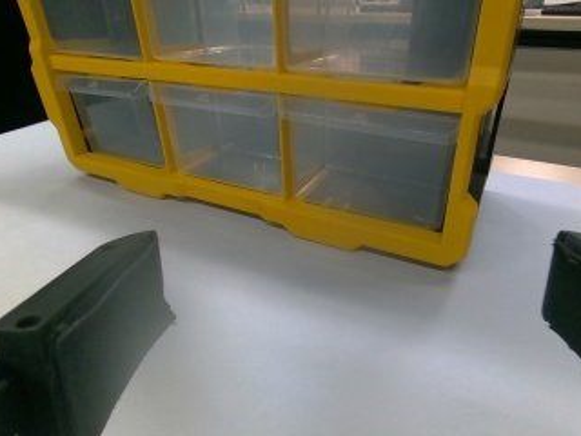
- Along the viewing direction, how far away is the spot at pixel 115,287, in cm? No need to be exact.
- Roughly 7 cm.
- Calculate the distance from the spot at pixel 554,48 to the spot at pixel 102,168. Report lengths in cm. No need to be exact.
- Estimated: 92 cm.
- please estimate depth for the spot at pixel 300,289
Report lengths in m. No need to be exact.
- 0.25 m, roughly.
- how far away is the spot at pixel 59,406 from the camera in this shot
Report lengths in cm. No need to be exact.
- It's 6 cm away.
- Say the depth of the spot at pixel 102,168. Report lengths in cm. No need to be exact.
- Close to 39 cm.
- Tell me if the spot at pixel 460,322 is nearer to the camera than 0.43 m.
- yes
